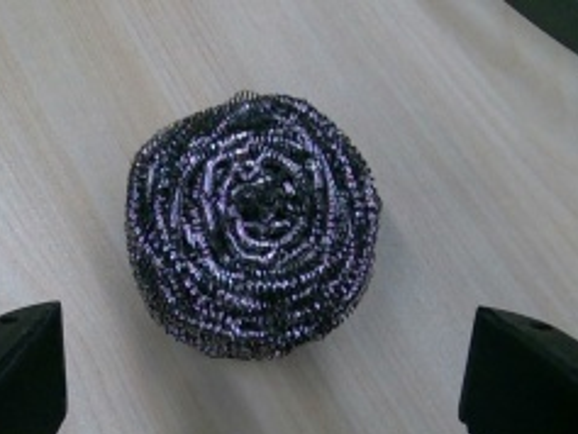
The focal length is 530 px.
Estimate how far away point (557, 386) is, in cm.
7.1
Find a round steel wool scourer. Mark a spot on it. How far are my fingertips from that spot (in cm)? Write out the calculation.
Where the fingertips would meet: pixel (253, 323), depth ≈ 11.2 cm
Round steel wool scourer: pixel (252, 203), depth ≈ 10.9 cm
Ahead = object depth - fingertip depth = 10.9 - 11.2 = -0.3 cm
Right of the fingertips ≈ 0.0 cm
Down from the fingertips ≈ -2.5 cm
Total distance = sqrt(ahead^2 + right^2 + down^2) = sqrt((-0.3)^2 + 0.0^2 + (-2.5)^2) = 2.5 cm
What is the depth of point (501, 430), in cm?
8.2
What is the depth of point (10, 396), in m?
0.073
